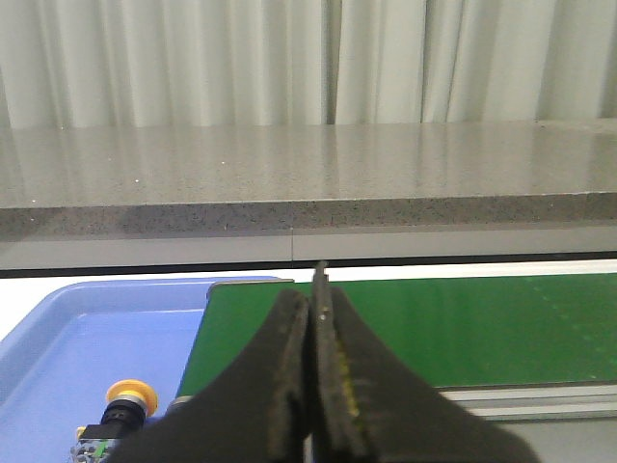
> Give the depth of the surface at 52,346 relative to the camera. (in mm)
about 462mm
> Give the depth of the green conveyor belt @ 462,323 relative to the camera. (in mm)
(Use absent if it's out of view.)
about 369mm
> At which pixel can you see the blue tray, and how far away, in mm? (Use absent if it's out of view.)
87,334, 480mm
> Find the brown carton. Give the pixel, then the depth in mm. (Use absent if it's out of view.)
absent
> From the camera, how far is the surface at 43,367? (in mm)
about 431mm
